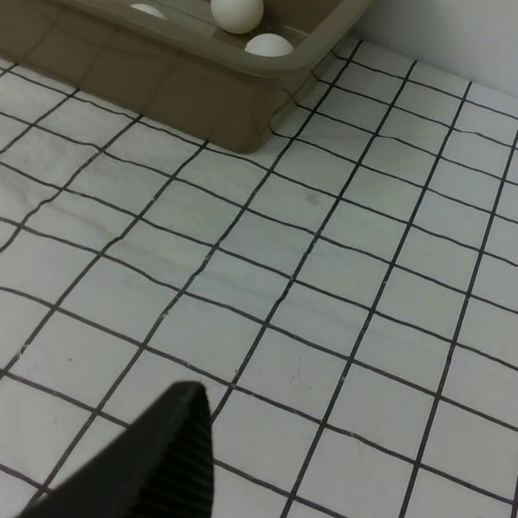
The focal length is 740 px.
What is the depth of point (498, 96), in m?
0.60
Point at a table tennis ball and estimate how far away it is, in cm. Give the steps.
Position in the image: (236, 3)
Opposite edges: (210, 6), (263, 6)
Size in pixels = 263 - 210 = 53 px
Physical size ~ 4.0 cm
Depth = focal length * physical size / size in pixels = 740 * 4.0 / 53 = 55.8 cm
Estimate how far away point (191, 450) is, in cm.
10.2
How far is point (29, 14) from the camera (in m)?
0.45
